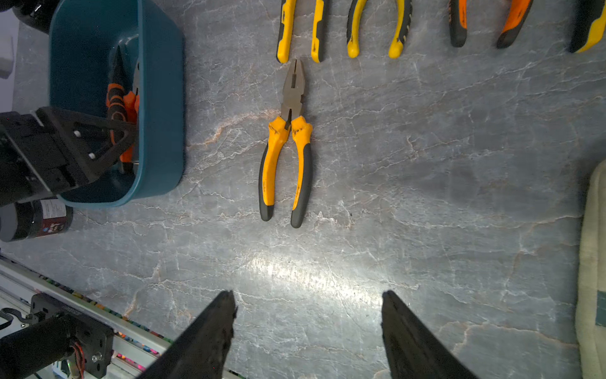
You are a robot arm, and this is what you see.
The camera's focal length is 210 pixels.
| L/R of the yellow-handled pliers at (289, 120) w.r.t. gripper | left |
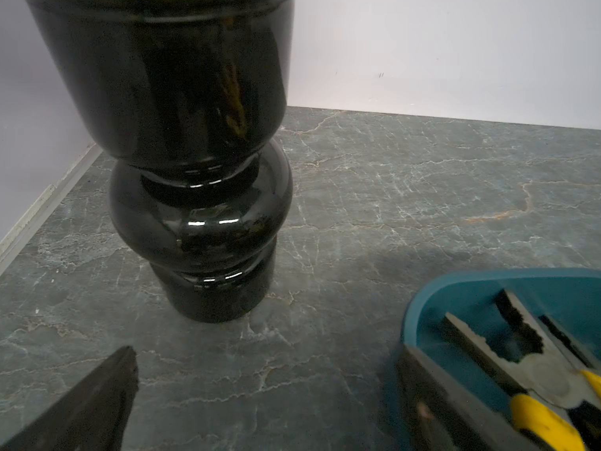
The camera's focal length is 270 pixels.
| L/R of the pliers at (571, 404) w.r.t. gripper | right |
